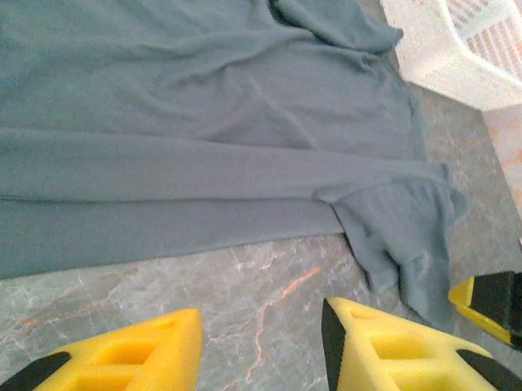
How far ahead of the fingertips is the grey cloth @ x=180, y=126, measured along the gripper's pointing direction? A rough figure will do.
Answer: 22 centimetres.
What lateral correction lines the TCP up with the grey cloth? A rough figure will do.
Answer: 7 centimetres to the left.
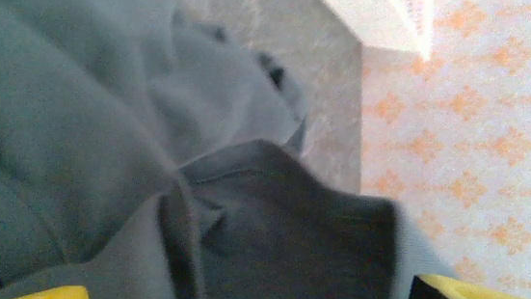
How far ahead of the fingertips is the cloth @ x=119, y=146, measured along the gripper's pointing direction? A rough figure will do.
Answer: 9 centimetres.
What lateral correction lines the TCP up with the cloth? A rough figure will do.
Answer: 6 centimetres to the left.
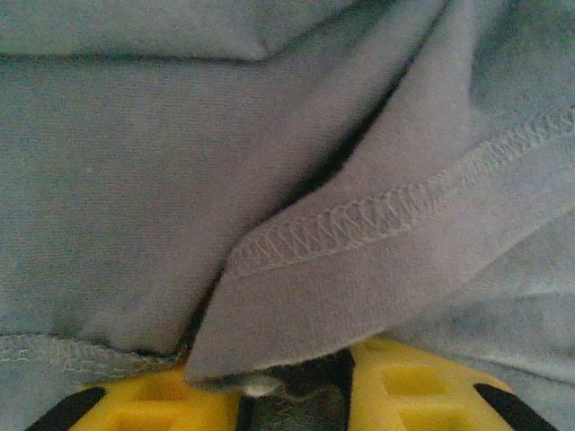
What lateral correction lines the TCP up with the stitched hem @ x=73, y=356? A rough figure will do.
Answer: 5 centimetres to the left.
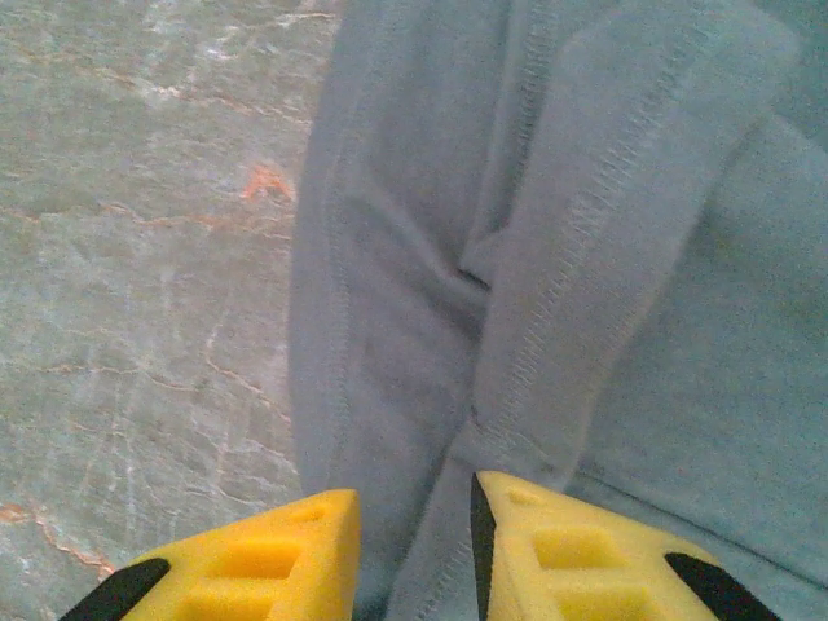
What lateral correction lines the TCP up with the grey cloth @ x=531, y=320? A rough figure will do.
Answer: 3 centimetres to the right.
